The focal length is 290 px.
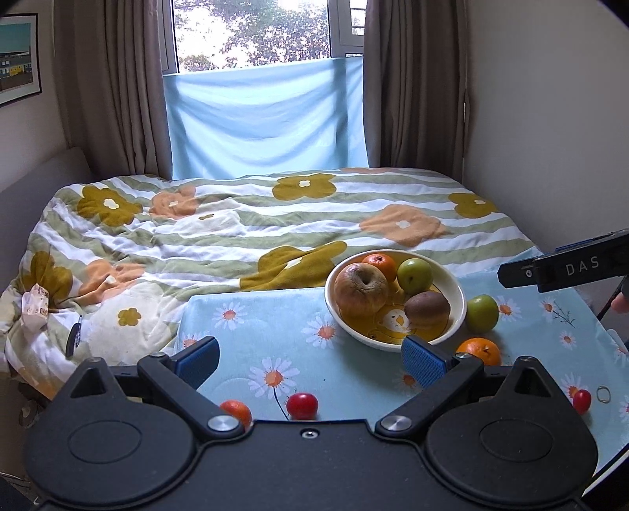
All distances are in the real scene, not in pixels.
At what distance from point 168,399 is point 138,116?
1.654m

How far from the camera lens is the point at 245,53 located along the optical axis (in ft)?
4.056

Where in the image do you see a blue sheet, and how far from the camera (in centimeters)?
(259, 118), 144.1 centimeters

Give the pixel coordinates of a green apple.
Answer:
(482, 313)

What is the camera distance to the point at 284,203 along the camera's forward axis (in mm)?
1109

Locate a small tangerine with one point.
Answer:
(236, 411)

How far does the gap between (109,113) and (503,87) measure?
1930 millimetres

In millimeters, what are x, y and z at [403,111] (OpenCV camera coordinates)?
(488, -844, 1318)

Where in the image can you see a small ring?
[602, 394]

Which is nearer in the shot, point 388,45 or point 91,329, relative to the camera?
point 91,329

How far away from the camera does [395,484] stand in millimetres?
43

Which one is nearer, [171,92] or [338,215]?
[338,215]

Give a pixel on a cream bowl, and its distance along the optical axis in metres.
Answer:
(458,301), 0.375 metres

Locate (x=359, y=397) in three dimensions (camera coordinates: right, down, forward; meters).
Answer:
(0.056, 0.141, 0.309)

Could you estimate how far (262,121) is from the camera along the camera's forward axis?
1451 mm

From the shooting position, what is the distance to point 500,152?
1067mm

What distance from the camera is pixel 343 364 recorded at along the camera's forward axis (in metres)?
0.346

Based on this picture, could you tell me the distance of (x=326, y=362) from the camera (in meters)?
0.350

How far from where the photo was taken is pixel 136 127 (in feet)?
3.980

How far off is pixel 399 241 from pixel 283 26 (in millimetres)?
1337

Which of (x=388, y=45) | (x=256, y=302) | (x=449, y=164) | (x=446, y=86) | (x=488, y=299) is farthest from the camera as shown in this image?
(x=449, y=164)

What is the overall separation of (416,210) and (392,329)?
740 millimetres
